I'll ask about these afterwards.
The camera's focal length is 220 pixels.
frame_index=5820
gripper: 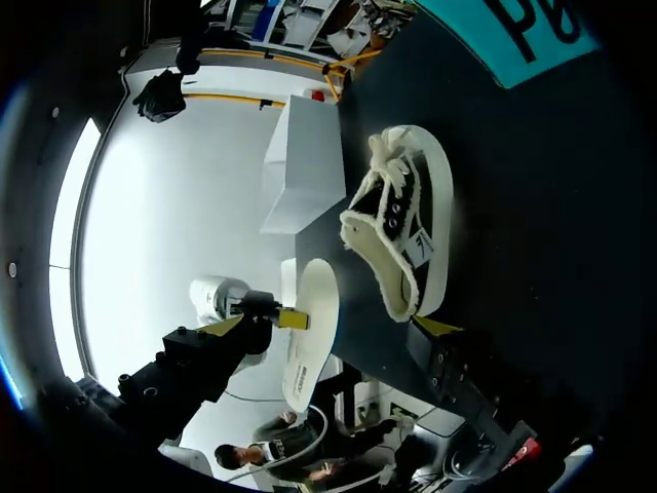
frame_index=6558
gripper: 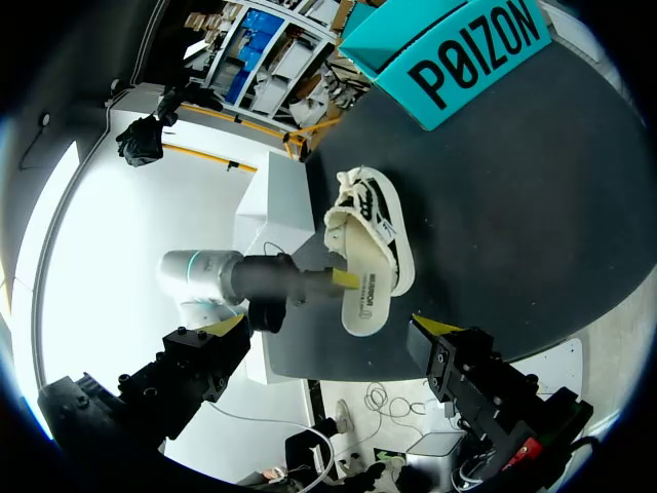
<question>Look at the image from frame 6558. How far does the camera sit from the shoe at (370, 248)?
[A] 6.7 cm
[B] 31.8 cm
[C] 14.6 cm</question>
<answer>B</answer>
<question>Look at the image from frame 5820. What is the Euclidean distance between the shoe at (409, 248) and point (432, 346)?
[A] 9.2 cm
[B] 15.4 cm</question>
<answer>B</answer>
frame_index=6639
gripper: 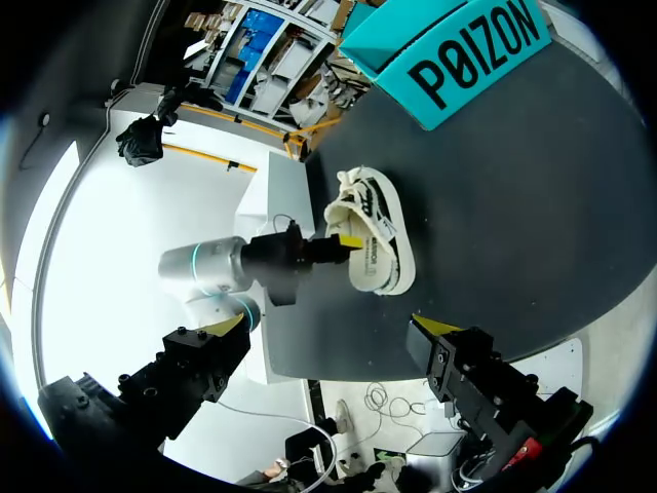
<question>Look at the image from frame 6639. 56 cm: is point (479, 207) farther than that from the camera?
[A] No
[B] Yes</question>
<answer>A</answer>
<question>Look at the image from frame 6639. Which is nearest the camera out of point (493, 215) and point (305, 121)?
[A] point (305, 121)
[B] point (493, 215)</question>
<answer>B</answer>
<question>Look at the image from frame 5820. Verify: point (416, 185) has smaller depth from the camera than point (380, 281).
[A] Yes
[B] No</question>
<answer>A</answer>
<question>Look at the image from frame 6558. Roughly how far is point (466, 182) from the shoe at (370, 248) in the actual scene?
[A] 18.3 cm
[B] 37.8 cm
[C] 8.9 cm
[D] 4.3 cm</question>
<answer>A</answer>
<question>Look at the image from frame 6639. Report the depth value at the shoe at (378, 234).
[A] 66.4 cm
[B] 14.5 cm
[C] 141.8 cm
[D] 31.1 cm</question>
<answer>D</answer>
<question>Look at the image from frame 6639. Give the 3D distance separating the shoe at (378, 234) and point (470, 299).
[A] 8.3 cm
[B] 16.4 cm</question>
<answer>B</answer>
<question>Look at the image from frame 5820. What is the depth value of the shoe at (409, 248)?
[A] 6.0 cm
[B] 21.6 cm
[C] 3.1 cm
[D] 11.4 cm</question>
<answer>B</answer>
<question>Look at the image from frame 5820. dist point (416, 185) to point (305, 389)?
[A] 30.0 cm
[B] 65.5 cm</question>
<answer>A</answer>
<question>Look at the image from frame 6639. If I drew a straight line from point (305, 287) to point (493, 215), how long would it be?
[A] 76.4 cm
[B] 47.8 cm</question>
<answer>B</answer>
